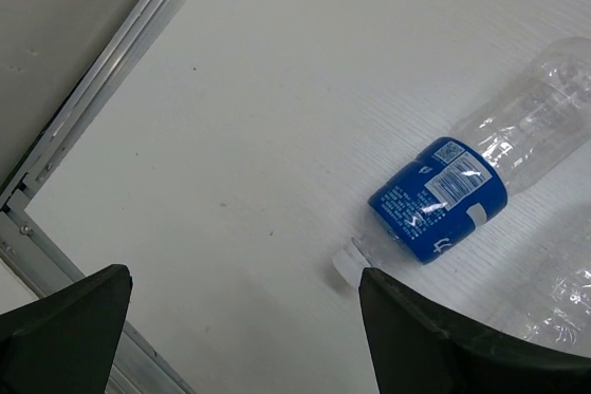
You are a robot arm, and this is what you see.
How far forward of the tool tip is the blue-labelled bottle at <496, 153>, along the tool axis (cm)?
14.4
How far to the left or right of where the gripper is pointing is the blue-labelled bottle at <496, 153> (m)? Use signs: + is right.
+0.173
